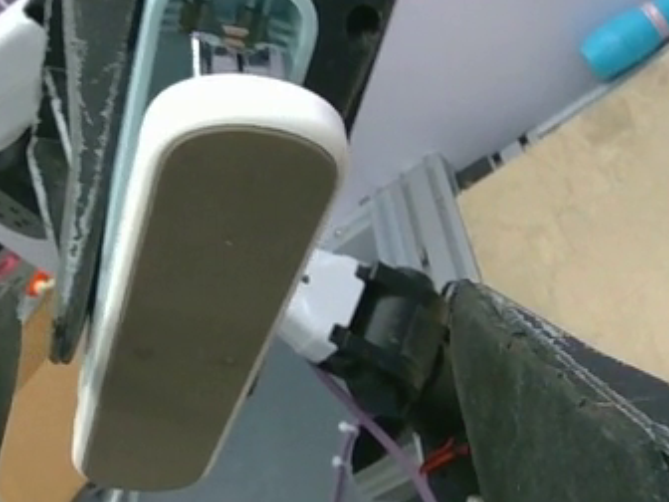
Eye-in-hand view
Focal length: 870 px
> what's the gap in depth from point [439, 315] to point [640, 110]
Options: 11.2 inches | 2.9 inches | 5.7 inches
5.7 inches
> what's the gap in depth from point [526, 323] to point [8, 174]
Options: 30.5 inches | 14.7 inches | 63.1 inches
14.7 inches
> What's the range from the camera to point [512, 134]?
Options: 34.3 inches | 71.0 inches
34.3 inches
